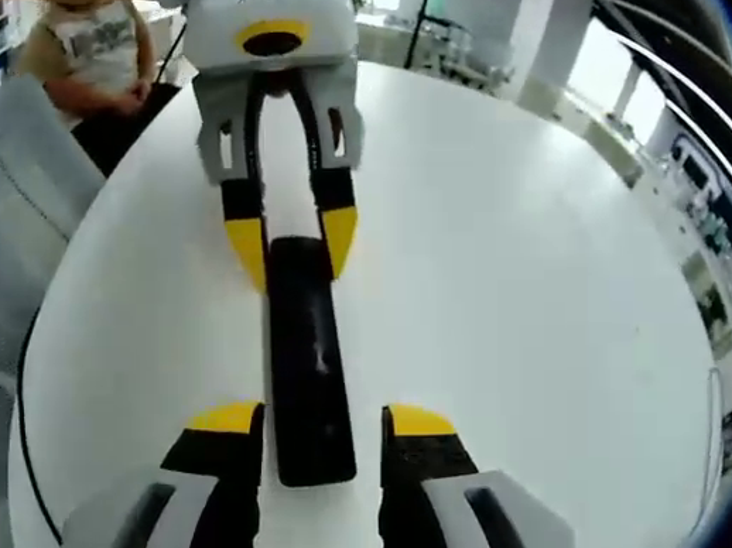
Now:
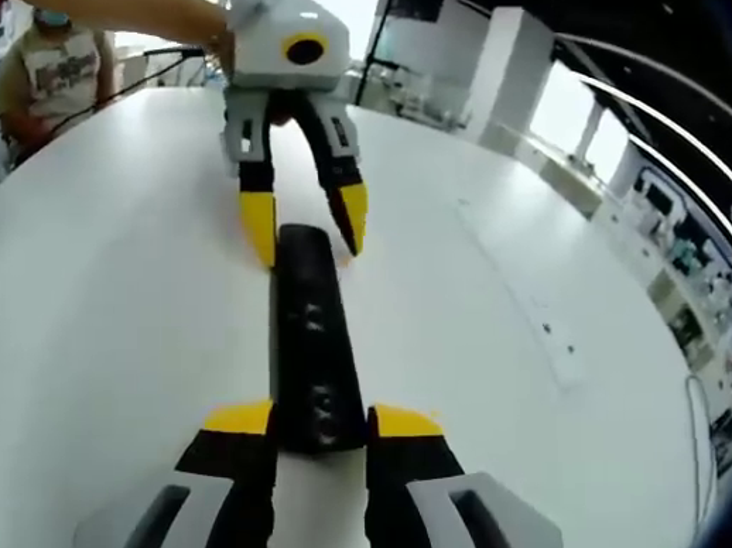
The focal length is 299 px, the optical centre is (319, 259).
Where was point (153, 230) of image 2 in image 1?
[385, 263]
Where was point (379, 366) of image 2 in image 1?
[566, 366]
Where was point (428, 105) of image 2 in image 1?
[474, 59]
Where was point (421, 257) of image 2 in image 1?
[566, 270]
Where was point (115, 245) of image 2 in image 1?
[353, 284]
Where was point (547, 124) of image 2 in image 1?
[586, 81]
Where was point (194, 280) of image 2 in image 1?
[451, 317]
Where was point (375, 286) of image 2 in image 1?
[551, 301]
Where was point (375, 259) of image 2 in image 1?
[545, 276]
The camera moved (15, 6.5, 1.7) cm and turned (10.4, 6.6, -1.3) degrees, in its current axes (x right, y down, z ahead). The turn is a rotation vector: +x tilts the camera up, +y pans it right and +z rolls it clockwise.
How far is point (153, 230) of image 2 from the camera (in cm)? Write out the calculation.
In image 1: (385, 263)
Lens distortion: too large to triangulate
Depth by eye ≈ 20.2 cm
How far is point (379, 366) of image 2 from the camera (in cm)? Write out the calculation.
In image 1: (566, 366)
Lens distortion: too large to triangulate
Depth by eye ≈ 16.1 cm
